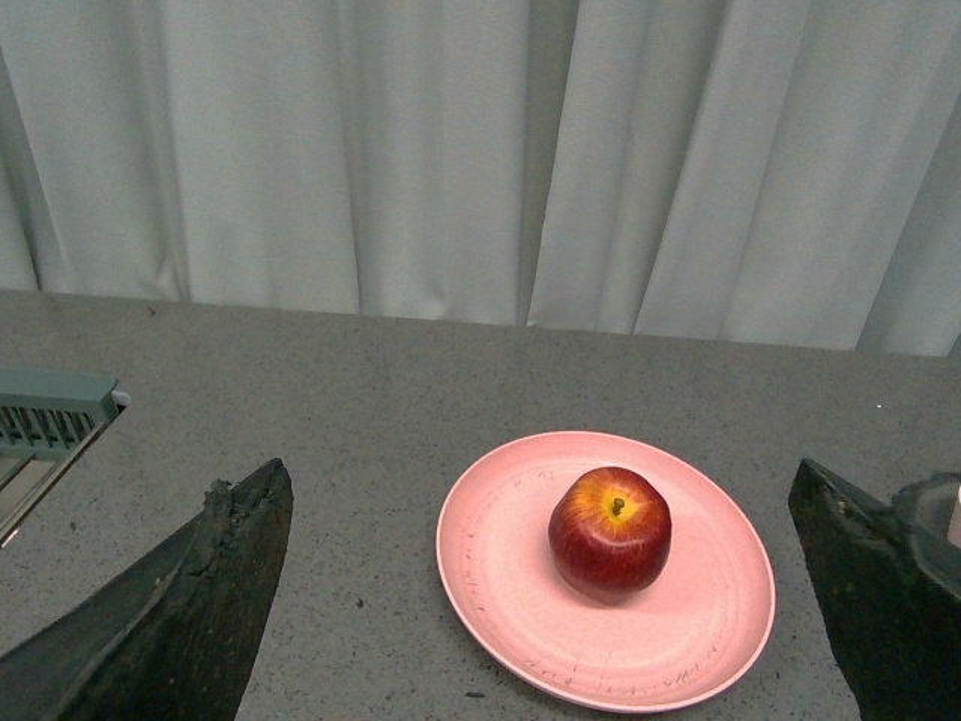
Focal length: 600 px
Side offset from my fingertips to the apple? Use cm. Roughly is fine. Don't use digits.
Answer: Right seven centimetres.
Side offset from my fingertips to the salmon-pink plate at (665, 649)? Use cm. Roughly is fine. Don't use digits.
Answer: Right eleven centimetres.
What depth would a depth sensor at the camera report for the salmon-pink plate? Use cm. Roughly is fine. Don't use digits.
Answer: Thirty-seven centimetres.
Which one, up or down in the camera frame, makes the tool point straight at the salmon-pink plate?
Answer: Down.
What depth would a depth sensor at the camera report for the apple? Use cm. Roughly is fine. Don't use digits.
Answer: Thirty-seven centimetres.
